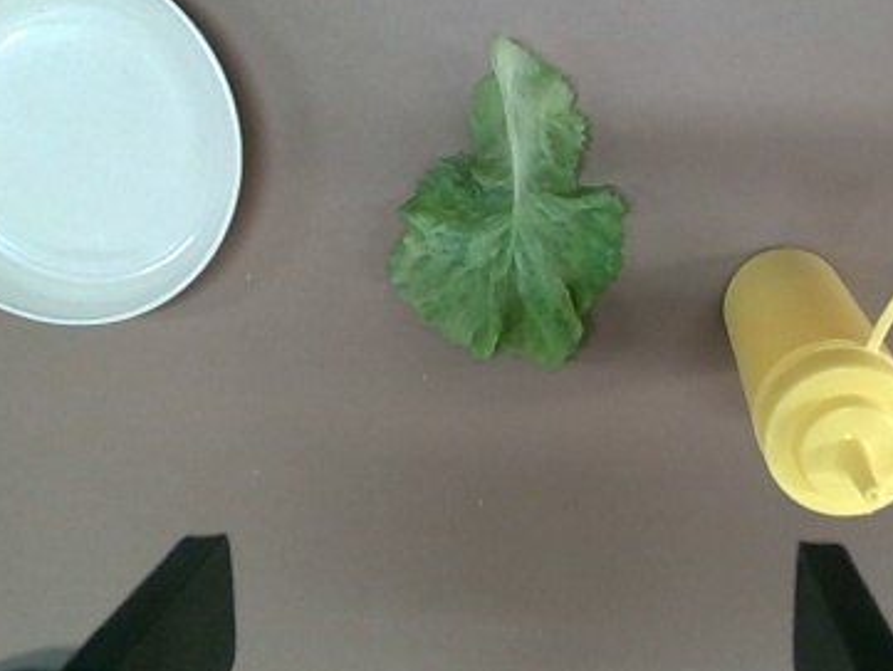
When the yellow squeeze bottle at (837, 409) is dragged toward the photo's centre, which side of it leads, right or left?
Left
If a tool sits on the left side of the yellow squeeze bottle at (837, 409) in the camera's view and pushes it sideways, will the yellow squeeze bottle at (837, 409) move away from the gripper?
Yes
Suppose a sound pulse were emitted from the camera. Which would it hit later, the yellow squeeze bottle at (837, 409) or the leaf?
The leaf
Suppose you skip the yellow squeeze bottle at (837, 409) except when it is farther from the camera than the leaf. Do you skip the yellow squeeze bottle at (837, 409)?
Yes
